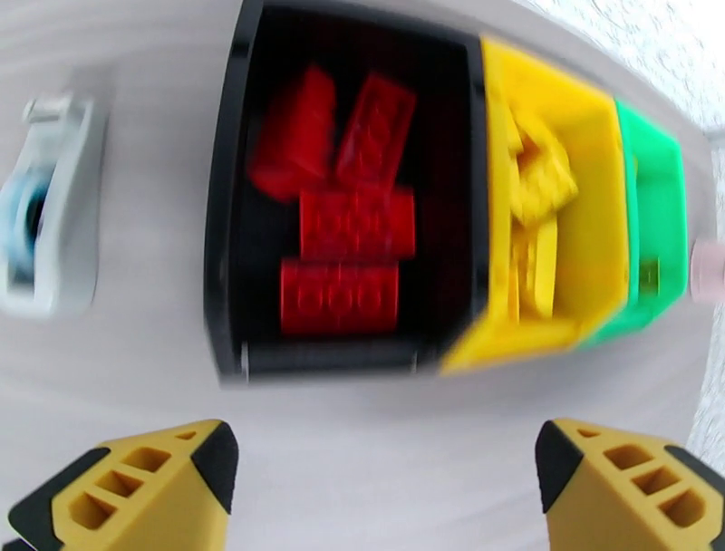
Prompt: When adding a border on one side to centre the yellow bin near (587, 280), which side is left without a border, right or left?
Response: Left.

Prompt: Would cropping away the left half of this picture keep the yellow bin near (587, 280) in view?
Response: Yes.

